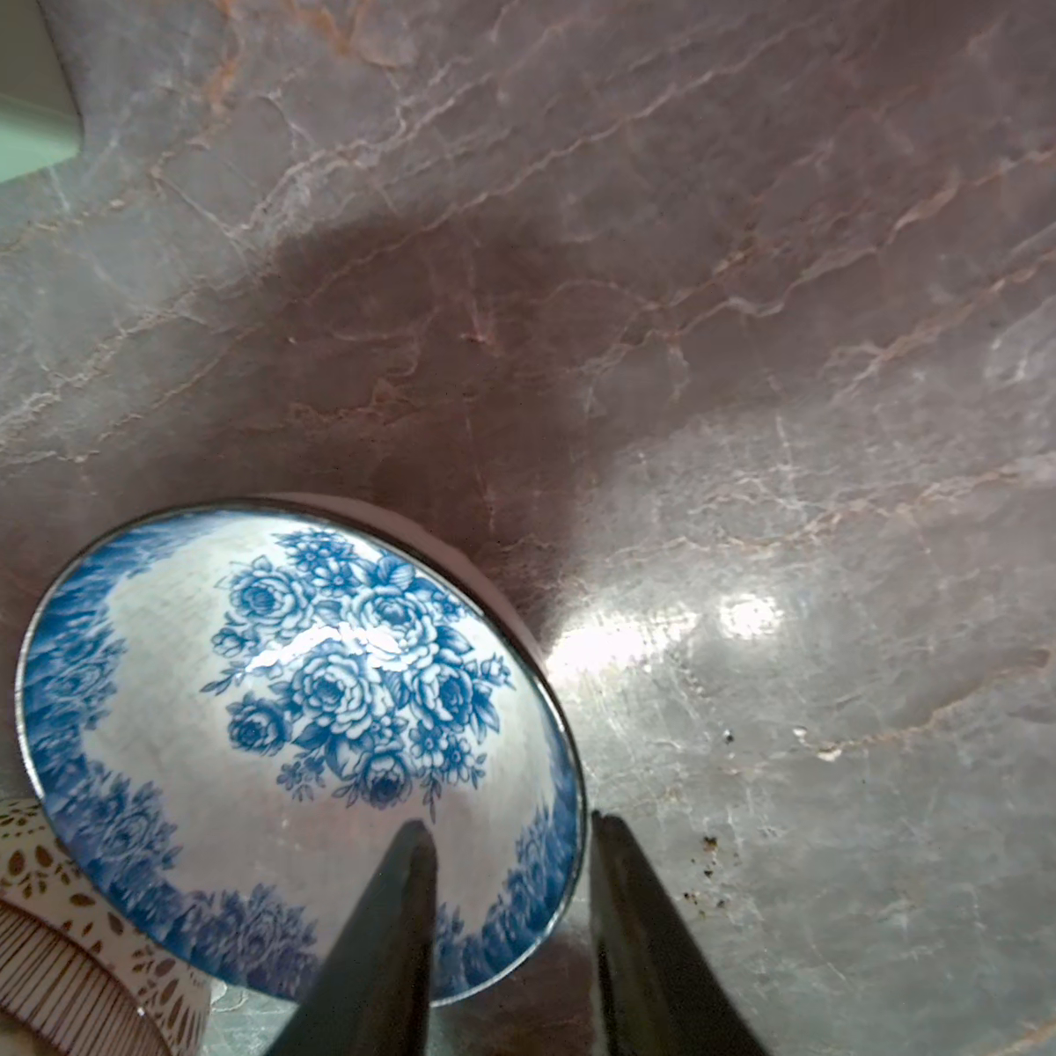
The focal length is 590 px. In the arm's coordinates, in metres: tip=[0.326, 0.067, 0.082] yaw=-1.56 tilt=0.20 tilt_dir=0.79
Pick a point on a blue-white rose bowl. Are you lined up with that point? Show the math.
Blue-white rose bowl: at (299, 714)
Where the gripper would land: (544, 626)
Offset right in the picture ≈ -0.068 m
Offset up in the picture ≈ -0.025 m
Picture right, in the arm's axes = (cos(yaw), sin(yaw)) = (cos(-1.56), sin(-1.56)) = (0.011, -1.000)
Picture up, in the arm's axes = (-sin(yaw), cos(yaw)) = (1.000, 0.011)
Move = offset right × picture right + offset up × picture up = -0.068 × (0.011, -1.000) + (-0.025) × (1.000, 0.011) = (-0.026, 0.068) m
Target = tip + move = (0.326, 0.067) + (-0.026, 0.068) = (0.300, 0.135) m
Length of the move = √((-0.026)² + 0.068²) = 0.073 m
Lined up (within 0.02 m)? 0.073 ≥ 0.02, so no
